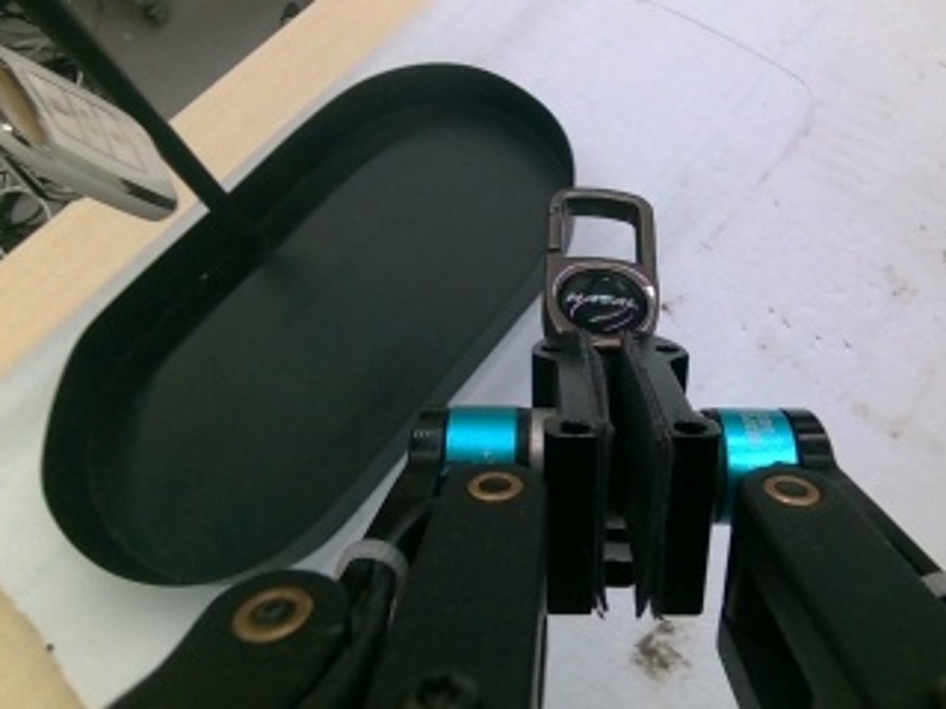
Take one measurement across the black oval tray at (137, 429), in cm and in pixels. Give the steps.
Actual size ≈ 30.1 cm
Edge pixels: (94, 559), (517, 89)
Size in the image = √((517 − 94)² + (559 − 89)²) = 632 px
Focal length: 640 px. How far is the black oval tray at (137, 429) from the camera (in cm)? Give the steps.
Depth = focal length × actual size / size in the image = 640 × 30.1 / 632 = 30.5 cm
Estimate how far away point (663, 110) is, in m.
0.364
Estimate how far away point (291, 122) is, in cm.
38.0
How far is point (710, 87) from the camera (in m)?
0.368
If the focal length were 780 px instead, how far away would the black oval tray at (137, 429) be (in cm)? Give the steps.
Depth = focal length × actual size / size in the image = 780 × 30.1 / 632 = 37.1 cm
